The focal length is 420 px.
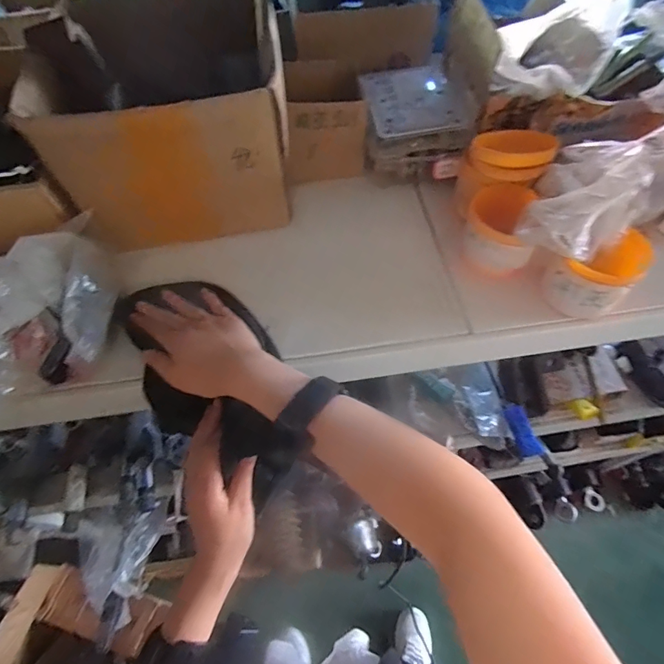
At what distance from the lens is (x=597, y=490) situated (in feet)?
4.284

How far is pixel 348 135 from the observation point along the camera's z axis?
20.06 inches

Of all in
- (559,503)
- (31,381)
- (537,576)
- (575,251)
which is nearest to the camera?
(537,576)

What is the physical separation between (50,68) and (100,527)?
2.670 feet

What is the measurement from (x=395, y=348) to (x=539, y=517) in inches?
44.41

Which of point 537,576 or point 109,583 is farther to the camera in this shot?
point 109,583

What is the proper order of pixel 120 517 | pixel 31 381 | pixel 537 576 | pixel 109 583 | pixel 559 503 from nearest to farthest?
pixel 537 576 < pixel 31 381 < pixel 109 583 < pixel 120 517 < pixel 559 503

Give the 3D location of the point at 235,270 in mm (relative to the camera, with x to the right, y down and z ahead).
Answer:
(-118, -77, 523)

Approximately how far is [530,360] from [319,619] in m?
0.883

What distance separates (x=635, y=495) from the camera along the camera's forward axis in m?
1.290

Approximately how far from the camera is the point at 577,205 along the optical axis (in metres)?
0.342

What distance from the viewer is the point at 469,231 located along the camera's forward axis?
450 millimetres

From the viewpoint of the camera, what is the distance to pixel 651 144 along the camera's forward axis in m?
0.394

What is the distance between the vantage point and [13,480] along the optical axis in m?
0.699

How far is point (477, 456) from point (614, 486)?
0.646 m

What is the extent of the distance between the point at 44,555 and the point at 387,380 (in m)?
0.989

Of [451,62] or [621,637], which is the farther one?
[621,637]

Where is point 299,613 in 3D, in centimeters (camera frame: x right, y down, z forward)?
(-8.6, 75.5, 112.5)

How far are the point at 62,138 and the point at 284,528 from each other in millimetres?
542

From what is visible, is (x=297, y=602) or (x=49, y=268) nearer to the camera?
(x=49, y=268)

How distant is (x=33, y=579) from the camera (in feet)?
3.474

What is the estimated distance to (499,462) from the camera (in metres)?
1.035

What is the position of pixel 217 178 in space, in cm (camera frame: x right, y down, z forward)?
(-11.8, -16.0, 44.0)
